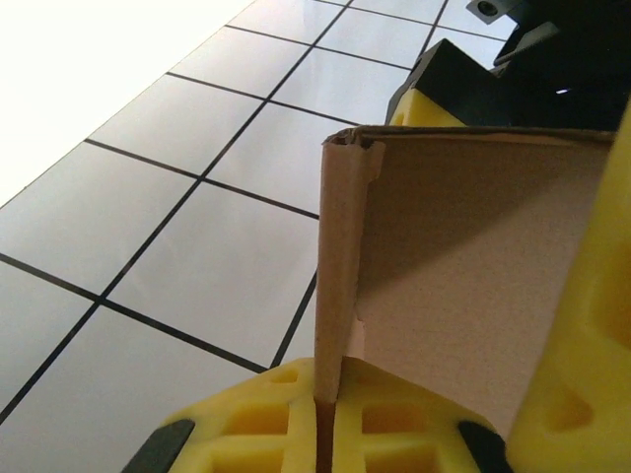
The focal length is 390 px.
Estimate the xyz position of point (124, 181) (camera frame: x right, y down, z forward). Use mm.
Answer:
(-125, -38, 257)

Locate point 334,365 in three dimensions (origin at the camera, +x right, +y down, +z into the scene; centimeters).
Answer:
(0.4, 2.2, 6.7)

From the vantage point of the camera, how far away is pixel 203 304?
0.205 metres

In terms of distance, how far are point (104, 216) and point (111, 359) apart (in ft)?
0.310

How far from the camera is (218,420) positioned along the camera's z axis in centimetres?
6.5

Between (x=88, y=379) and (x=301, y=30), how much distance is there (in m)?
0.363

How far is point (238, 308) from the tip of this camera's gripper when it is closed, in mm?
118

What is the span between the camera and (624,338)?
0.126 ft

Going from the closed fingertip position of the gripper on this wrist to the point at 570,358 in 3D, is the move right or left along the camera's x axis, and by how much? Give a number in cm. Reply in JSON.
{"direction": "right", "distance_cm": 2.7}

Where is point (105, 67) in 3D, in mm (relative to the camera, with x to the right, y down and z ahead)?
(-150, -123, 278)

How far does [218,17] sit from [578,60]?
364mm

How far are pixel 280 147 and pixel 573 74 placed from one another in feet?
0.658

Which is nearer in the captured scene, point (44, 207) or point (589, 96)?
point (589, 96)

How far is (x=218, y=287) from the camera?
0.212m

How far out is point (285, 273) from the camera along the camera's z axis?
0.219 meters

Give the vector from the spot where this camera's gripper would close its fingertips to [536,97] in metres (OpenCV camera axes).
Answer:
(0.066, -0.077, 0.023)

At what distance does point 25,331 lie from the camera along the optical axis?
0.630 feet

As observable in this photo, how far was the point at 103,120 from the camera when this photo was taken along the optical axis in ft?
0.955

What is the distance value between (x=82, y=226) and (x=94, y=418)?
0.379 feet

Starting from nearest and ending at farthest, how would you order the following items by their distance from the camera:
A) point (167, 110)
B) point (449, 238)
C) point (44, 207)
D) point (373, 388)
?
point (373, 388) < point (449, 238) < point (44, 207) < point (167, 110)

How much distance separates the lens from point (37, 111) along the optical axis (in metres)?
0.242

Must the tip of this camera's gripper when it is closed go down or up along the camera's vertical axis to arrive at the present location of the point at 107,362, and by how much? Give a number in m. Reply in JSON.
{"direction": "down", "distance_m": 0.025}

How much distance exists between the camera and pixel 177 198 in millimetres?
250

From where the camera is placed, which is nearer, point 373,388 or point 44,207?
point 373,388

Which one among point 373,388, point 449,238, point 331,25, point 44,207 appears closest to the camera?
point 373,388

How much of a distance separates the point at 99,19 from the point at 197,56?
0.103 m

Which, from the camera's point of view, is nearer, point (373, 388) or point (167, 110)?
point (373, 388)
